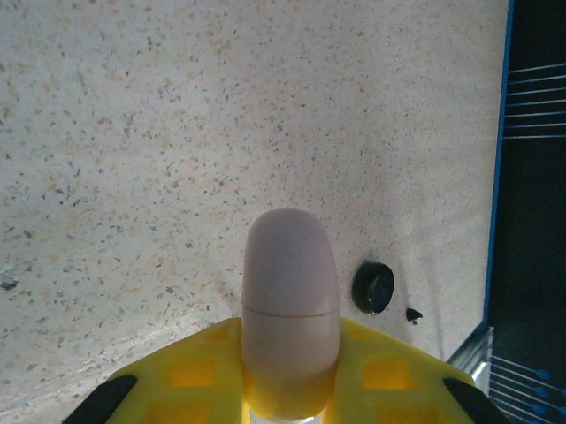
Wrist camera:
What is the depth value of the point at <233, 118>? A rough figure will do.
Maybe 21 centimeters.
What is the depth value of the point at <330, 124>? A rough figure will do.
Maybe 27 centimeters.
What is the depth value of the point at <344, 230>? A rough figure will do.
Maybe 30 centimeters.
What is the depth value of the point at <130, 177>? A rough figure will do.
Maybe 17 centimeters.
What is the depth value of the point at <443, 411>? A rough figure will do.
Maybe 5 centimeters.
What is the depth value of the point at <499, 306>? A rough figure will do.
Maybe 65 centimeters.
